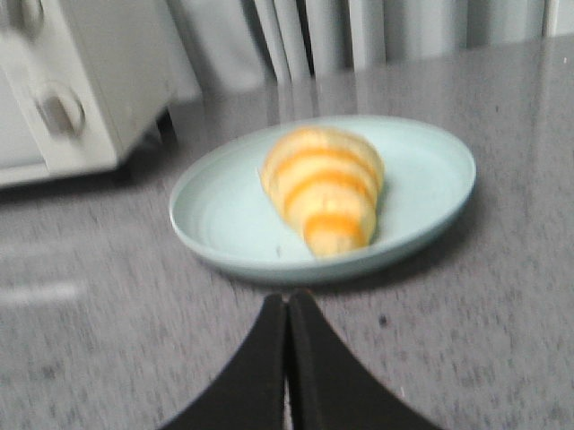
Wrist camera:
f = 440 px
Is the gripper going to be short of the pale green plate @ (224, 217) even after moving 0.3 meters in the direction it points? Return JSON.
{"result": false}
fingers to the bread how far
In meters, please. Return JSON.
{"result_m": 0.160}
The pale green plate right of the gripper? Return JSON.
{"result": false}
